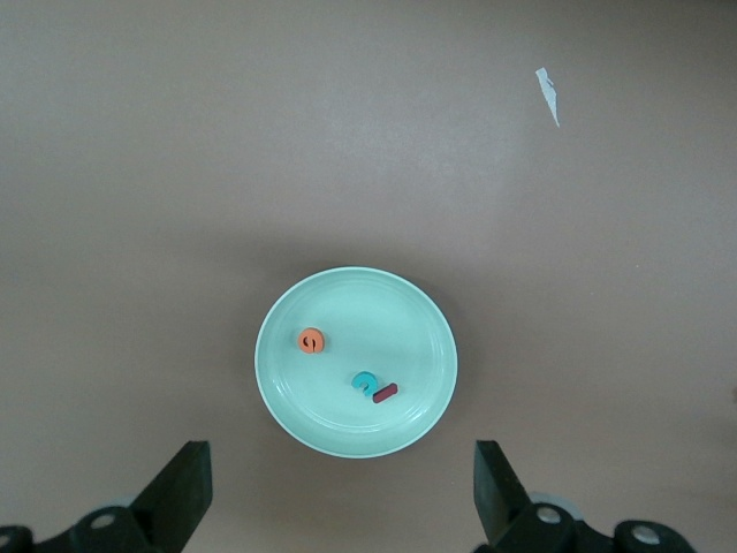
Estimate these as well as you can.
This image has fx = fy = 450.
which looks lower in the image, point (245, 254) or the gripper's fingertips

the gripper's fingertips

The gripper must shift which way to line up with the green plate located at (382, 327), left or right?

right

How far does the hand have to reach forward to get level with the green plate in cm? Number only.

28.3

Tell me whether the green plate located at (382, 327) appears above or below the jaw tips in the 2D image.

above

